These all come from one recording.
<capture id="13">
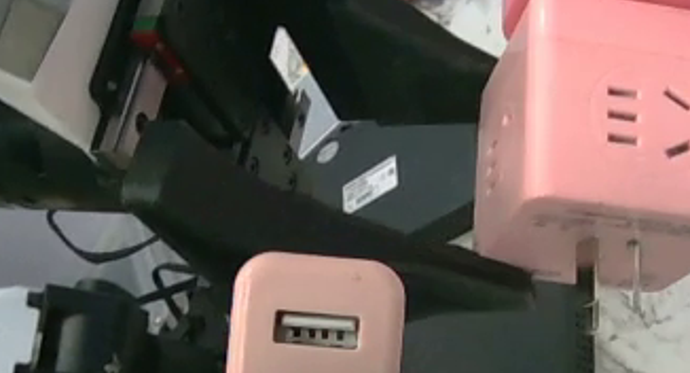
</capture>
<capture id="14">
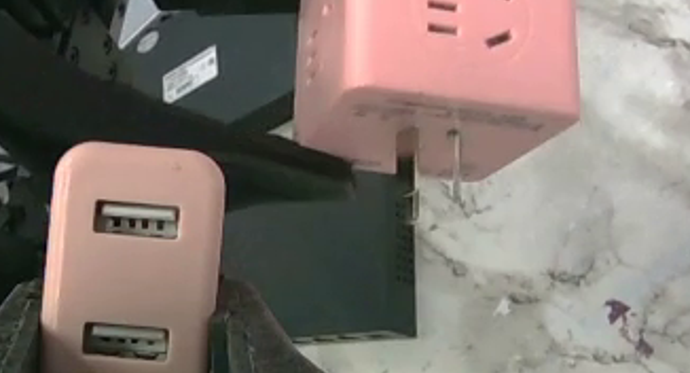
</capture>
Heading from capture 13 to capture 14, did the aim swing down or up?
Down.

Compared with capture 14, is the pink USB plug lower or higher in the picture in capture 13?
Lower.

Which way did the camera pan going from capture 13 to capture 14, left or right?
Right.

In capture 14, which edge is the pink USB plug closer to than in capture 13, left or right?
Left.

